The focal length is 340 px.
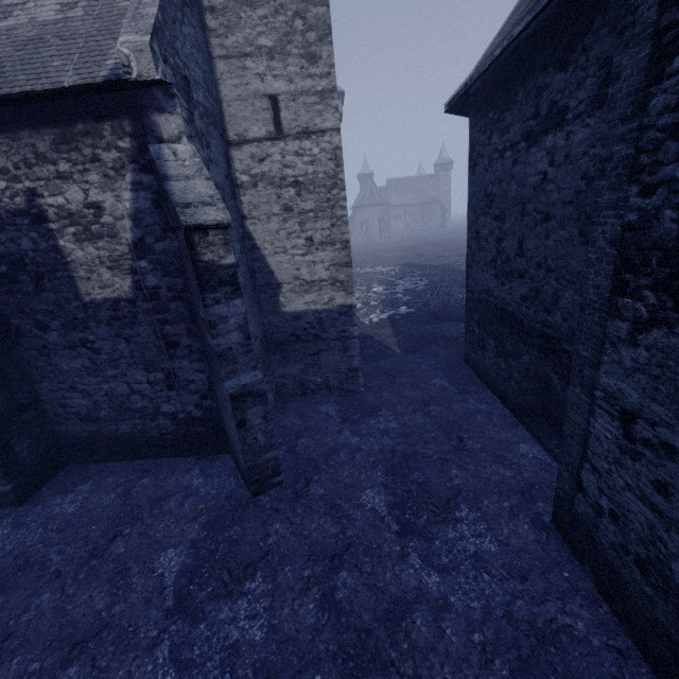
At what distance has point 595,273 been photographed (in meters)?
3.77

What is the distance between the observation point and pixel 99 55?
504 cm

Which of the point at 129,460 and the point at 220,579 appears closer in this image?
the point at 220,579

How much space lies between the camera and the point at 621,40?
125 inches

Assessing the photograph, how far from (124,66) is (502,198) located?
6.96m

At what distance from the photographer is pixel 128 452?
25.0 ft

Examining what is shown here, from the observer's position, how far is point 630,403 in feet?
11.3

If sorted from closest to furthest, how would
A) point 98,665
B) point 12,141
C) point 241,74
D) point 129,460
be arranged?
1. point 98,665
2. point 12,141
3. point 241,74
4. point 129,460

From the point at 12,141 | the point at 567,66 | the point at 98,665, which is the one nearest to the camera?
the point at 98,665

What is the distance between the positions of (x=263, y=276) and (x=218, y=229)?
12.1ft

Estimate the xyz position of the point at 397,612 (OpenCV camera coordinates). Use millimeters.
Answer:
(718, 3392, 4215)

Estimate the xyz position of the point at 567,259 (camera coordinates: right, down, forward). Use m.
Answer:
(3.57, -1.26, 5.32)

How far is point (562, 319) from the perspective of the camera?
5617 millimetres

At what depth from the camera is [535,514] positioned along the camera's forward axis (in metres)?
5.34

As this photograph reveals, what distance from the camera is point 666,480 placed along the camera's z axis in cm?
310

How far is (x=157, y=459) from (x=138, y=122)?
6.63m

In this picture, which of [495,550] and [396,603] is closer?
[396,603]

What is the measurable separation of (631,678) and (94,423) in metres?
9.32

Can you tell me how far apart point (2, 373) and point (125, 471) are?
9.82ft

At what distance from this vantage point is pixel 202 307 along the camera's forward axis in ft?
17.2

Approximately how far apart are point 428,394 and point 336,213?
522cm

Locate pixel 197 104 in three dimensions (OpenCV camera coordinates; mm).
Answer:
(-2555, -4240, 6125)

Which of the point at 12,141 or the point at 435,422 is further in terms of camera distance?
the point at 435,422
